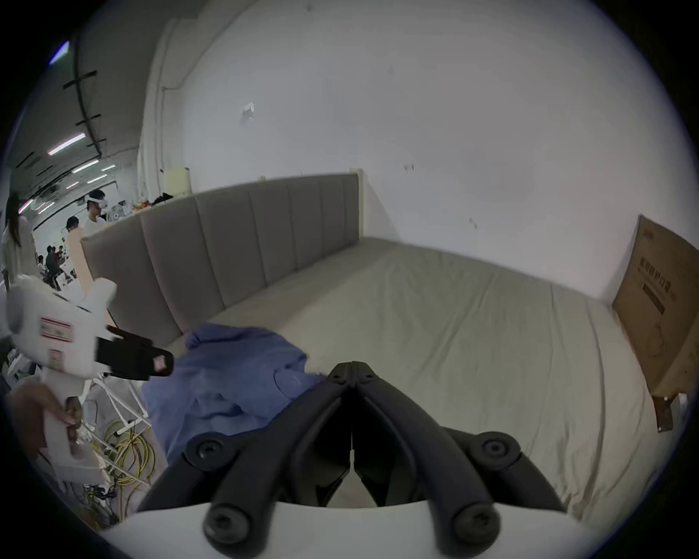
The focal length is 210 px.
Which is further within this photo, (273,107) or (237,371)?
(273,107)

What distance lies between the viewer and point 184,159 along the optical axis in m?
2.196

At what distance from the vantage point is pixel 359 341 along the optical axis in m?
0.454

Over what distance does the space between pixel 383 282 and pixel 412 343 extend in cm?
28.4

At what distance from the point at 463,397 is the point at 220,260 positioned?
26.70 inches

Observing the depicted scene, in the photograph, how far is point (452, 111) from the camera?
633mm

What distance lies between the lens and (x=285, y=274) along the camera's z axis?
0.742 meters

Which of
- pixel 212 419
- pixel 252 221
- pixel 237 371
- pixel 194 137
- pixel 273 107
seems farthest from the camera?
pixel 194 137

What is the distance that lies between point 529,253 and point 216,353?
3.950ft

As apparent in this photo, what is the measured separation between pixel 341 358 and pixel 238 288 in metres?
0.403

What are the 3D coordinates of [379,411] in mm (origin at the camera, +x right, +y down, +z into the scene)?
(11, 49, 67)

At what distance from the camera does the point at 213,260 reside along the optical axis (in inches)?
19.71

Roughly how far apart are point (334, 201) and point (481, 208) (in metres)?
0.665

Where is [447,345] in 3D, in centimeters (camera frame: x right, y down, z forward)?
(22.5, 15.0, 42.4)

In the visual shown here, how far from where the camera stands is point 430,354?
0.408 metres

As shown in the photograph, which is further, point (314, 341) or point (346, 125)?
point (346, 125)

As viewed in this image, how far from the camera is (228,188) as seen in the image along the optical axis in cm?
48.4

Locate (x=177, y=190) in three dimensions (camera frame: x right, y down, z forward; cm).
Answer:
(-270.7, -140.7, 230.3)

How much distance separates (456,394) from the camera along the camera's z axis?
31.4cm

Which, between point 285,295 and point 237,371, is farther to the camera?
point 285,295

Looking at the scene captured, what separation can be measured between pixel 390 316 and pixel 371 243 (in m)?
0.584

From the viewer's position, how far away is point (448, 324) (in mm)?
487

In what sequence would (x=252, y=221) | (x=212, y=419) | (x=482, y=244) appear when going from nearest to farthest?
(x=212, y=419) → (x=252, y=221) → (x=482, y=244)
